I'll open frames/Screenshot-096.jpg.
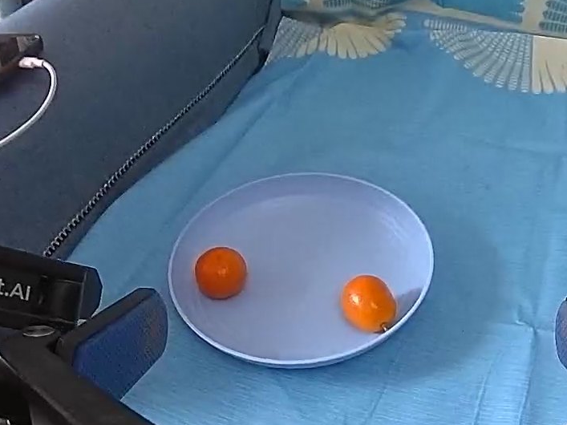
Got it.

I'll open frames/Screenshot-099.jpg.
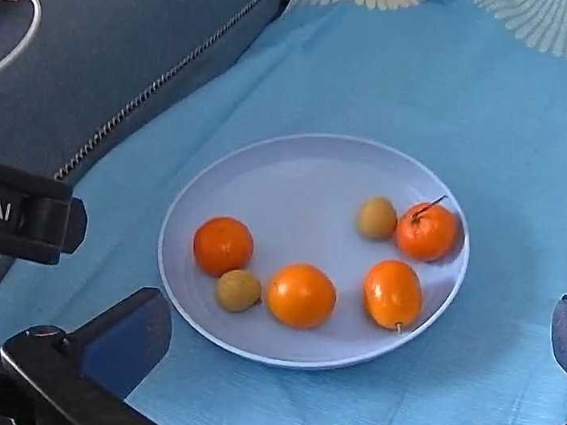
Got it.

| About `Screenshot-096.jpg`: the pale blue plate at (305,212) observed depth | 50.6 cm |
